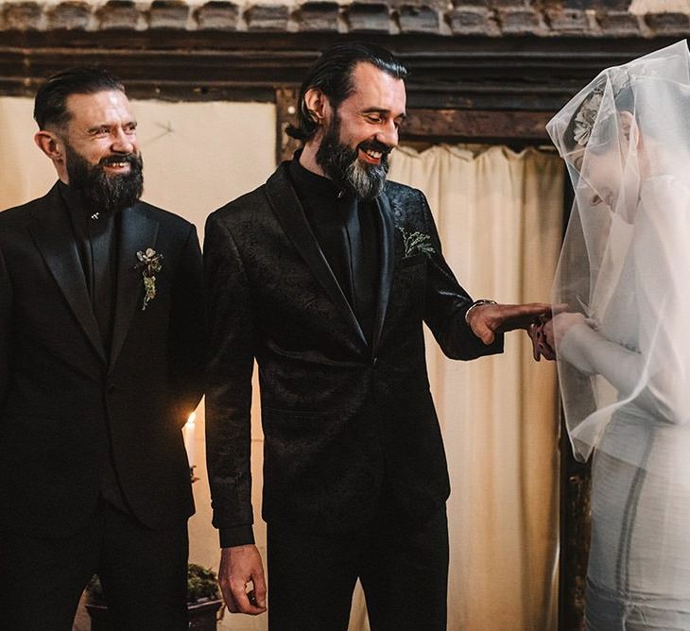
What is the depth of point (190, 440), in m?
3.44
